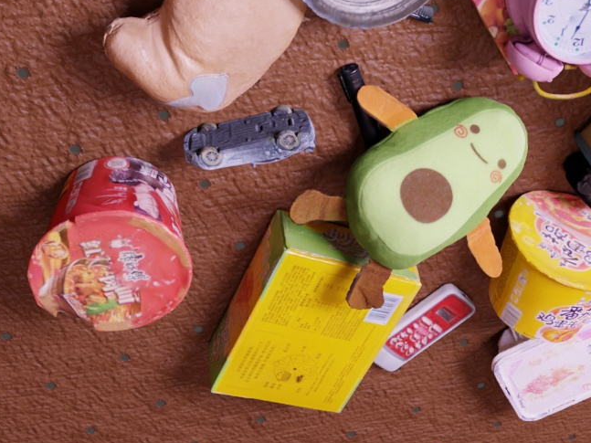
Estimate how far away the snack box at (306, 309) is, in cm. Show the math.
Edges: (348, 228), (262, 401)
Actual size ≈ 20.5 cm
Size in the image = √((348 − 262)² + (401 − 228)²) = 193 px
Focal length ≈ 840 px
Distance = focal length × actual size / size in the image = 840 × 20.5 / 193 = 89.2 cm
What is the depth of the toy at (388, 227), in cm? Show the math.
Edges: (294, 200), (501, 199)
Actual size ≈ 19.5 cm
Size in the image = √((501 − 294)² + (200 − 199)²) = 207 px
Distance = focal length × actual size / size in the image = 840 × 19.5 / 207 = 79.1 cm
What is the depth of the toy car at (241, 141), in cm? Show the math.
Edges: (184, 155), (314, 125)
Actual size ≈ 12.2 cm
Size in the image = √((314 − 184)² + (155 − 125)²) = 133 px
Distance = focal length × actual size / size in the image = 840 × 12.2 / 133 = 77.1 cm
